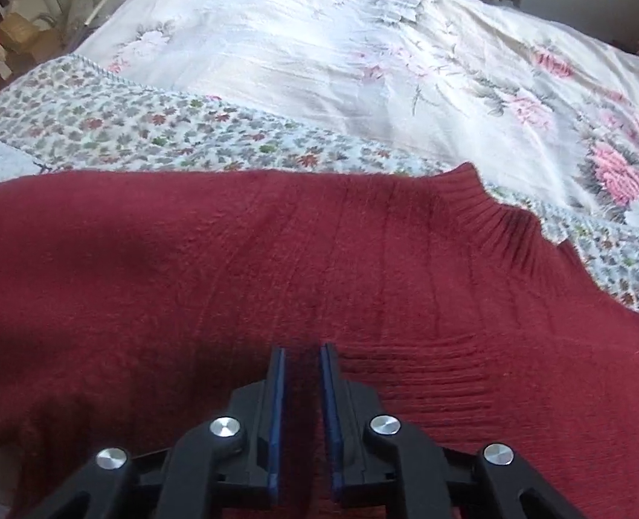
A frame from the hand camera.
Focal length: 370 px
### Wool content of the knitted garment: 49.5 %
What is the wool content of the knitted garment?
49.5 %

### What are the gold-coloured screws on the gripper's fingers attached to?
They're silver, not gold; they're on the black finger linkages.

### The point at [427, 367] and the ribbed collar at [499, 216]: how much farther off is the second one?
0.110 m farther.

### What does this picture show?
A two-fingered black gripper is held over a dark red knitted sweater laid out on floral-patterned bedding.

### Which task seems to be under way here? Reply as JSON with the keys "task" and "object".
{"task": "handling or folding a garment", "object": "knitted sweater"}

### Distance from camera to the point at [290, 45]: does it exceed 0.4 m?
yes

